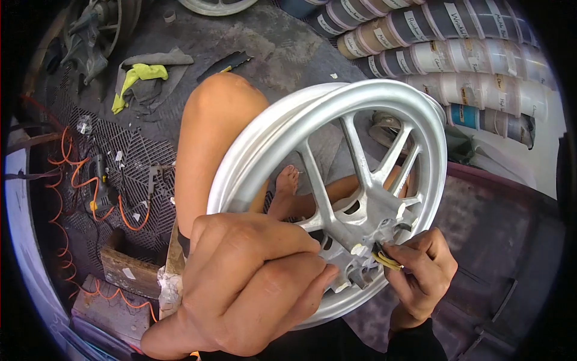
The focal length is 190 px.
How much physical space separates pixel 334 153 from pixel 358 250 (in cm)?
65.8

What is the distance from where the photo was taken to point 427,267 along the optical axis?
117 millimetres

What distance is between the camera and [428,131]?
190mm

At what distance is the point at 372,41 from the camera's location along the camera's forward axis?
0.537 meters

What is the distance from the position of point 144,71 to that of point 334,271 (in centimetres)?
61.9

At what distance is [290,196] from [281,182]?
7.0 centimetres

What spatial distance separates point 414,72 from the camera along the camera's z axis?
1.820ft

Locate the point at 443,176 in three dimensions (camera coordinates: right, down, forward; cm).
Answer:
(26.4, -0.2, 23.6)

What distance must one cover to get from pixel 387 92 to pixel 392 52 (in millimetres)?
725

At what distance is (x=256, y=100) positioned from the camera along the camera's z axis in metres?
0.175

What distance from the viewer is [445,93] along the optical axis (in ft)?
1.657

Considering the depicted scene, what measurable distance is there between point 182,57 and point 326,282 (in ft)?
2.291

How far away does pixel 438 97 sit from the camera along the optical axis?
0.550m

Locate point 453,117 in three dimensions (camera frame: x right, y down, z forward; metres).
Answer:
(0.817, -0.302, 0.604)

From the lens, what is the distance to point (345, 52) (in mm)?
691

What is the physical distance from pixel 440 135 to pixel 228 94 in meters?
0.273

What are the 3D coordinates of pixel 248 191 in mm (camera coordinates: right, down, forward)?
(-26, 9, 114)

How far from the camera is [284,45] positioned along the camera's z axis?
60.2 cm
